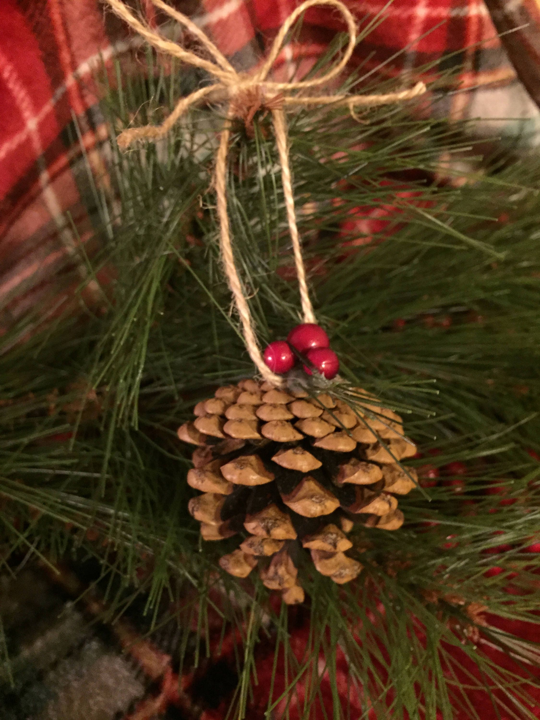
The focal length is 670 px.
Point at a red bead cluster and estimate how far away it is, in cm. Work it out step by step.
Position in the image: (305, 346)
Edges: (265, 350), (335, 353)
Size in pixels = √((335 − 265)² + (353 − 350)²) = 70 px
Real size ≈ 2.1 cm
Depth = focal length × real size ÷ size in pixels = 670 × 2.1 ÷ 70 = 20.1 cm
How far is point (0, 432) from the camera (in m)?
0.239
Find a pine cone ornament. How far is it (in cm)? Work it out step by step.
Position in the image: (292, 479)
Edges: (195, 466), (405, 494)
Size in pixels = √((405 − 195)² + (494 − 466)²) = 212 px
Real size ≈ 6.3 cm
Depth = focal length × real size ÷ size in pixels = 670 × 6.3 ÷ 212 = 19.9 cm
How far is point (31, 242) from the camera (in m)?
0.262
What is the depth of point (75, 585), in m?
0.227
